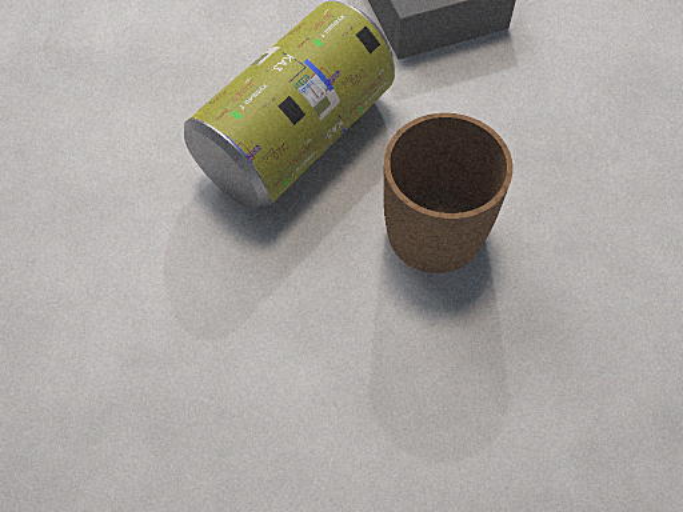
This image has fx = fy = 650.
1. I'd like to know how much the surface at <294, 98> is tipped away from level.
29°
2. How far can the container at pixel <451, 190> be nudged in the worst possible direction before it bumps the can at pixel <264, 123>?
4 centimetres
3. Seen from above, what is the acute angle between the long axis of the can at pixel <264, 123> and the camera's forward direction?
44°
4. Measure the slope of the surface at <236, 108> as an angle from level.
2°
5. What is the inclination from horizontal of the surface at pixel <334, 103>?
60°
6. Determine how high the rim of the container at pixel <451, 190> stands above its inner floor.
6 centimetres
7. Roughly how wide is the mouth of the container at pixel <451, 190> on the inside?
6 centimetres
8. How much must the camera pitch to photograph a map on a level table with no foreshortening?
27°
